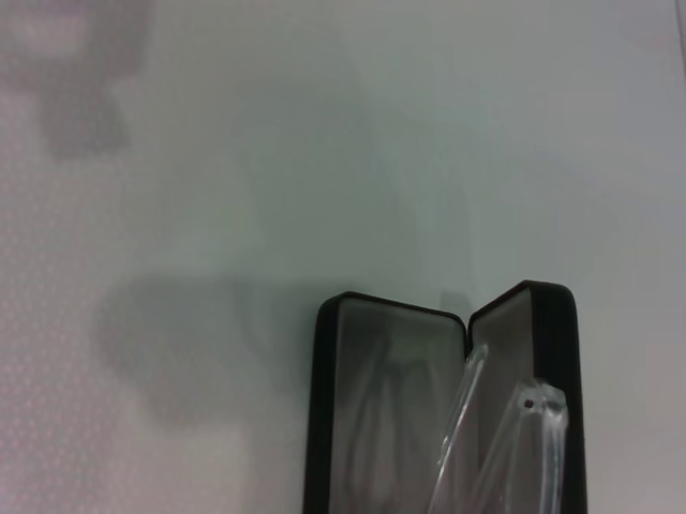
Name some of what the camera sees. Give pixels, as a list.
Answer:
- open black glasses case [323, 419]
- clear glasses [533, 411]

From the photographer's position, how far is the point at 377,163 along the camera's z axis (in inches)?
10.96

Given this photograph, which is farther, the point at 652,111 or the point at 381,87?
the point at 652,111

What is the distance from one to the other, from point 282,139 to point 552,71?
0.182 m

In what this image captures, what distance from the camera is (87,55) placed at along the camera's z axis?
0.217 meters

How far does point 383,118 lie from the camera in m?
0.285

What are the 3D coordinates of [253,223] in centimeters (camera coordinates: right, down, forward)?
(-3.6, -1.3, 24.1)

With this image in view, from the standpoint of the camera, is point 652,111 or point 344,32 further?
point 652,111

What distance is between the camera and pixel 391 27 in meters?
0.301

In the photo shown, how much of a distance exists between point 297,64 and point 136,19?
65 mm

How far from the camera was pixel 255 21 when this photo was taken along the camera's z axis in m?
0.261

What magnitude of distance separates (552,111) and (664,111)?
0.116m

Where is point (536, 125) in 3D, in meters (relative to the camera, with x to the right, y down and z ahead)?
(0.097, -0.069, 0.340)

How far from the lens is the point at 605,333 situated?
0.326 meters

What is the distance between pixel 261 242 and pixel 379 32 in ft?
0.396

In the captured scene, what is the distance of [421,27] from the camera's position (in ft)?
1.022

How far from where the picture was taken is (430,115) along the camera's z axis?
0.301 metres
